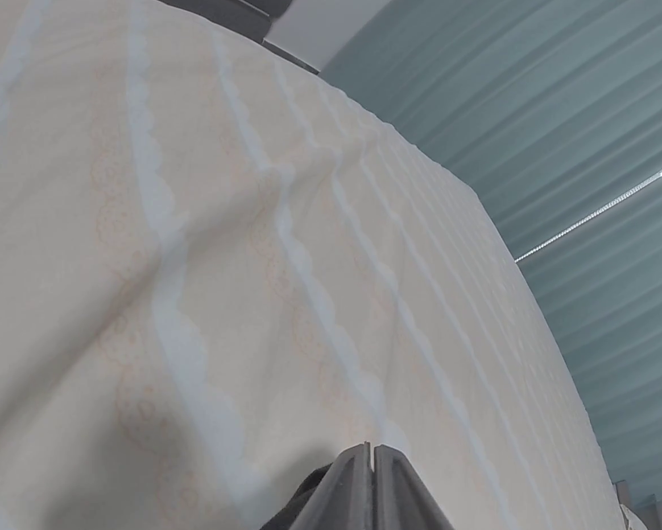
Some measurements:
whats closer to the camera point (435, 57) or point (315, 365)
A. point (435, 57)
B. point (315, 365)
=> B.
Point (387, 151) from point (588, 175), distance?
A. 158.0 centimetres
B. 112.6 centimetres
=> B.
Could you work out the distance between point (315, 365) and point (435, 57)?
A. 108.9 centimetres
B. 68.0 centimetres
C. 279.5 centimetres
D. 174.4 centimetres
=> D.
